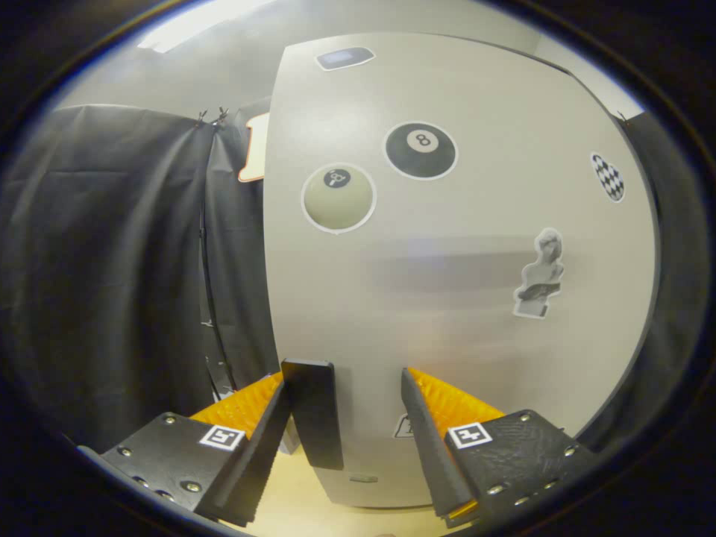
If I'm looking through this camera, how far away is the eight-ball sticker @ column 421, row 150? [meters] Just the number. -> 0.120
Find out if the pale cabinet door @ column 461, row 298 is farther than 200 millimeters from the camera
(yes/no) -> No
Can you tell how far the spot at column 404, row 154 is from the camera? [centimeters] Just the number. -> 12.1
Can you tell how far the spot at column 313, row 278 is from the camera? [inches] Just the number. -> 5.1
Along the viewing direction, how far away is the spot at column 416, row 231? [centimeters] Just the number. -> 12.4
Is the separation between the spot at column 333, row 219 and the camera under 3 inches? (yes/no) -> No
